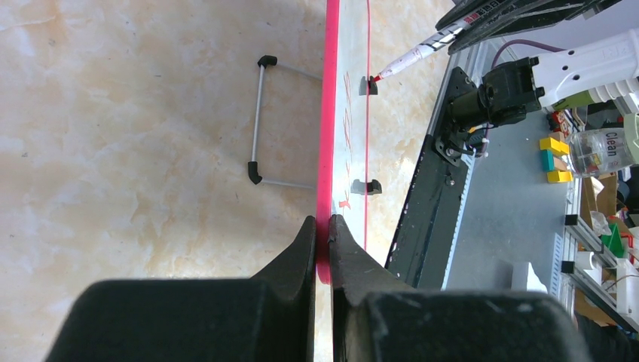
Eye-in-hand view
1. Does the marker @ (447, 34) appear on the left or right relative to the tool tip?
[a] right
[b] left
[a] right
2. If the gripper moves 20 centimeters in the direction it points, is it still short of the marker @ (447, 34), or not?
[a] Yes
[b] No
[b] No
